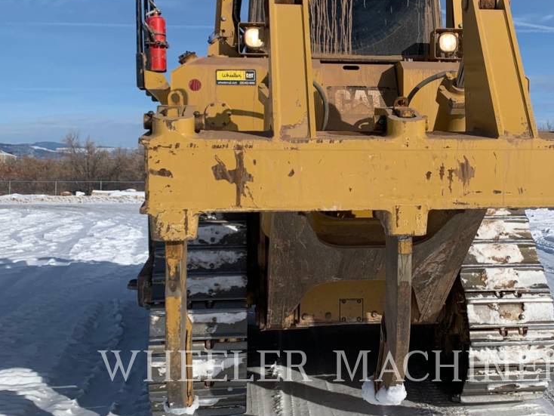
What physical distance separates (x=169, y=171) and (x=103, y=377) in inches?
114

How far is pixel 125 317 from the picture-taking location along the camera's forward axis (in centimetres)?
728

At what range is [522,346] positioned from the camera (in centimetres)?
403

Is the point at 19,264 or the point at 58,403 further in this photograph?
the point at 19,264

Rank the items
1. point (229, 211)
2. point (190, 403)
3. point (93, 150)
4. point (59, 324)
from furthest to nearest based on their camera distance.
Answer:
point (93, 150) → point (59, 324) → point (190, 403) → point (229, 211)

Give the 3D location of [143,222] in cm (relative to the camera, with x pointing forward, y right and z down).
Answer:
(2166, -387, 38)

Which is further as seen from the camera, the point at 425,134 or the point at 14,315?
the point at 14,315

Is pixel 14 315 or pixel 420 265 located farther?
pixel 14 315

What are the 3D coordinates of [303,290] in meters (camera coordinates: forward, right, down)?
(4.07, 0.15, 0.46)

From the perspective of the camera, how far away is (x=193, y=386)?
157 inches

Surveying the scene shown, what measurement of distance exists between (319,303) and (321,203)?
1692 millimetres

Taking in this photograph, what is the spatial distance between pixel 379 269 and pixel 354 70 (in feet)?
4.39

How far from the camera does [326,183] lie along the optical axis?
278 cm

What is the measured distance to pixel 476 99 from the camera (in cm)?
317

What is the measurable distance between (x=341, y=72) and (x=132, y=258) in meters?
8.56

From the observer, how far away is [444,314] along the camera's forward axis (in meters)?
4.51

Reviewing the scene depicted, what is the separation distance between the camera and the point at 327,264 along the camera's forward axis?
12.6ft

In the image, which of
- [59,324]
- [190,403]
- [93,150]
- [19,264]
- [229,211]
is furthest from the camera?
[93,150]

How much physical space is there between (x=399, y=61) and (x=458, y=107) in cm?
65

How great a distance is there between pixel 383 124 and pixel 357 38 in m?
2.07

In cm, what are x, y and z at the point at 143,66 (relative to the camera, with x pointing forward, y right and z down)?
(458, -83, -90)

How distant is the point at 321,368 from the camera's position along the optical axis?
529cm

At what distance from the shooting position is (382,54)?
4.85 meters
